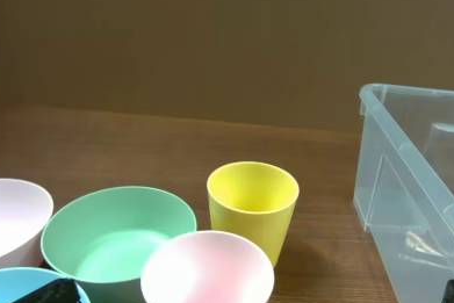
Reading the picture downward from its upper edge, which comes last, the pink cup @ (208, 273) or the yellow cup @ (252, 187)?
the pink cup
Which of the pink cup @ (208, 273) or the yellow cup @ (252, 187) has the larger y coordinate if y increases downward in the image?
the pink cup
